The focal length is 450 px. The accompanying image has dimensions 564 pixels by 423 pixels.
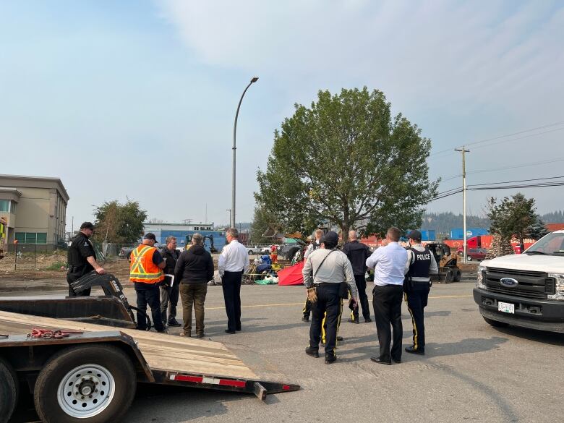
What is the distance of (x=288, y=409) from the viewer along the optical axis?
4.54 m

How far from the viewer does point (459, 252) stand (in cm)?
5078

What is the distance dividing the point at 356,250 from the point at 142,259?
13.6 feet

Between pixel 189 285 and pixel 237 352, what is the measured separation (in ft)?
5.26

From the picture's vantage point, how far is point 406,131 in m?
23.8

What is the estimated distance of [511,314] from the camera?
24.6ft

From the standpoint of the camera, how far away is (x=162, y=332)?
730cm

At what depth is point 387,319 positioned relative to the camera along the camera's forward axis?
6.23 metres

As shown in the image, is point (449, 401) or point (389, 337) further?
point (389, 337)

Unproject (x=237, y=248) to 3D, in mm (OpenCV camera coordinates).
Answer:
(-822, 681, 8391)

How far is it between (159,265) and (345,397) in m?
4.10

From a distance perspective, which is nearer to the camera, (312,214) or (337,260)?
(337,260)

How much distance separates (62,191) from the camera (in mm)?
76812

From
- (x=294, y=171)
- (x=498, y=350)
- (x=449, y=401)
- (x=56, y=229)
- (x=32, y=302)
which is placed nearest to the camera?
(x=449, y=401)

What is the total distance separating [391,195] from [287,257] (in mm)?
11118

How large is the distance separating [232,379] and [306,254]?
4980 millimetres

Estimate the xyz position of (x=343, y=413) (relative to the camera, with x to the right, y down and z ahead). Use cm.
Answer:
(60, 197, 443)

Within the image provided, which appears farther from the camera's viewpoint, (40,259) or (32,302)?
(40,259)

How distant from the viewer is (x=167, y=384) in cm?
448

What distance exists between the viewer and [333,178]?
75.8 ft

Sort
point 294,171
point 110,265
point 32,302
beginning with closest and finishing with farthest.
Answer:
point 32,302
point 294,171
point 110,265

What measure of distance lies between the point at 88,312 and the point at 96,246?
27.2 metres

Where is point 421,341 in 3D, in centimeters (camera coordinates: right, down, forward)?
(208, 193, 674)
